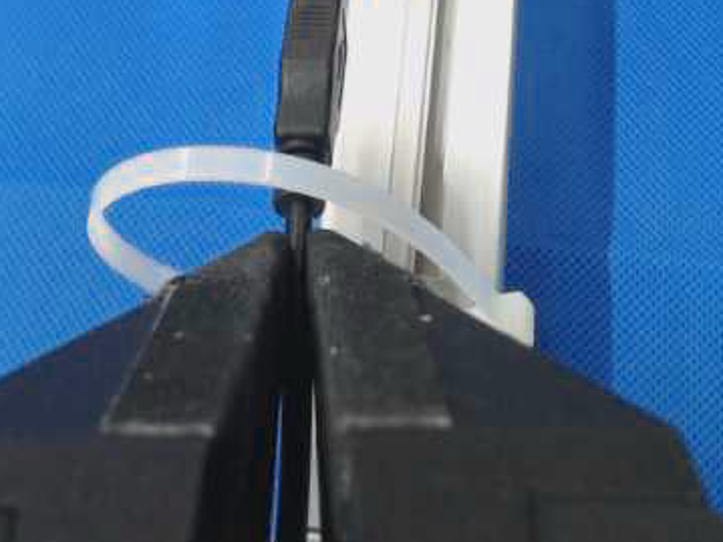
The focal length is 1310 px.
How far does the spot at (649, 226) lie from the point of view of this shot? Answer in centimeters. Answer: Around 23.4 centimeters.
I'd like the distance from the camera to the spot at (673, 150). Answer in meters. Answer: Around 0.241 meters.
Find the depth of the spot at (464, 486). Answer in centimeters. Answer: Around 7.8 centimeters.
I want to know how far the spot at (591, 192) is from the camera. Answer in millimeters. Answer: Around 237 millimeters.
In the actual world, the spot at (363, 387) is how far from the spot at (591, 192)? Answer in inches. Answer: Around 5.9 inches.
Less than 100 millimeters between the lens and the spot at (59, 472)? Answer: Yep.
